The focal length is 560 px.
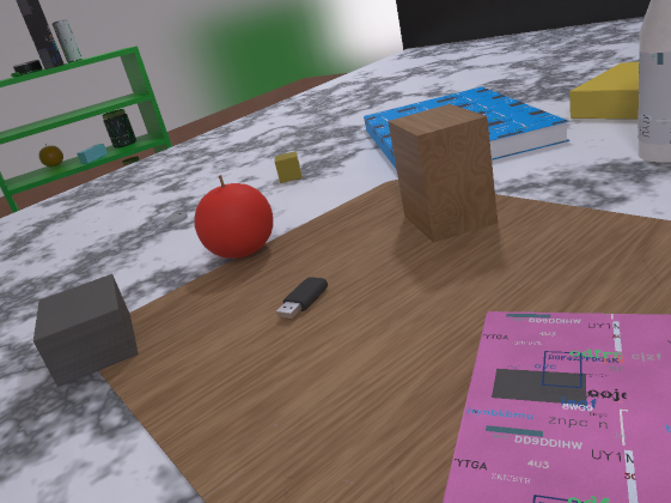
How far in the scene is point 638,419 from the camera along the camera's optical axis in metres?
0.22

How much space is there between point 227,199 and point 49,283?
0.21m

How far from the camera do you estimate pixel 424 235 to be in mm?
434

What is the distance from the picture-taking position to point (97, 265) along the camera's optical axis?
0.54 m

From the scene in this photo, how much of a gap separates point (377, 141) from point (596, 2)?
761 mm

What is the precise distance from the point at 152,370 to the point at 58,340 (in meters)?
0.06

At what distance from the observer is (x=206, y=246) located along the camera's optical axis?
0.45m

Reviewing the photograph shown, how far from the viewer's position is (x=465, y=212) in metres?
0.42

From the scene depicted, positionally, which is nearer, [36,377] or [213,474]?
[213,474]

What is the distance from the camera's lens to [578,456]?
0.21m

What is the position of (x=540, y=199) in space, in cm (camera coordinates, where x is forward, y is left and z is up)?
(45.1, -16.4, 4.2)

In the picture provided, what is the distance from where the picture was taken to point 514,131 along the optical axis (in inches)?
22.00

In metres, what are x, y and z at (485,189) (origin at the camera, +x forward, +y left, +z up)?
(0.412, -0.109, 0.045)

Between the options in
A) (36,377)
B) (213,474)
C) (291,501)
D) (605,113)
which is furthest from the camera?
(605,113)

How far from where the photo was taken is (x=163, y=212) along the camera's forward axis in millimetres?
642

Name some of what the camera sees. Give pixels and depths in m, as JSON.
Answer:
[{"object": "plug", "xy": [302, 297], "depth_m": 0.369}, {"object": "block", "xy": [445, 170], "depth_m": 0.399}]

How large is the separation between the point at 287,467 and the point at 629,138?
456 millimetres
